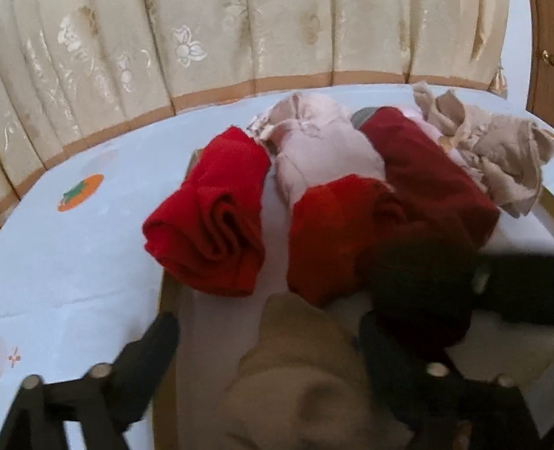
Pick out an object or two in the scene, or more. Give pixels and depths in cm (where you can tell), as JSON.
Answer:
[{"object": "bright red roll", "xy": [209, 223], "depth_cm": 12.0}, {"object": "orange-red roll", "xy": [332, 228], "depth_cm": 12.4}, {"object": "cream curtain", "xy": [230, 15], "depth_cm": 36.8}, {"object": "tan roll", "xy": [301, 388], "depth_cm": 6.6}, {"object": "drawer tray", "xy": [169, 383]}]

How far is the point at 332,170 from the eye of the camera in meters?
0.164

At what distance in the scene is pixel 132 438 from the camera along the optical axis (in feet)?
0.294

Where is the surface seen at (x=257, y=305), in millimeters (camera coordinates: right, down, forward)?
(-11, 45, 146)

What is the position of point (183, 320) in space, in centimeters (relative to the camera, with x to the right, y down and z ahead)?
(-5.2, 5.2, 13.7)

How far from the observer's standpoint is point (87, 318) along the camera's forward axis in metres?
0.149

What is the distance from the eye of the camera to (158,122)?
46.0cm

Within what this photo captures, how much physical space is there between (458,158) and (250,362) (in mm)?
200

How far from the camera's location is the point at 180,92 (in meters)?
0.451

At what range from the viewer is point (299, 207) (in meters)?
0.134

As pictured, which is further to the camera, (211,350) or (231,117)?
(231,117)

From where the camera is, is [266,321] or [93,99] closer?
[266,321]

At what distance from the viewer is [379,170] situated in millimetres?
164

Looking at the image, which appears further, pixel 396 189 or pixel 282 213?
pixel 282 213

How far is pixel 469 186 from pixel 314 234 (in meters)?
0.103

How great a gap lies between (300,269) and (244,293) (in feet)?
0.100

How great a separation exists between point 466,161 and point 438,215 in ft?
0.372

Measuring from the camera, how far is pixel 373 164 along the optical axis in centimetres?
16.4
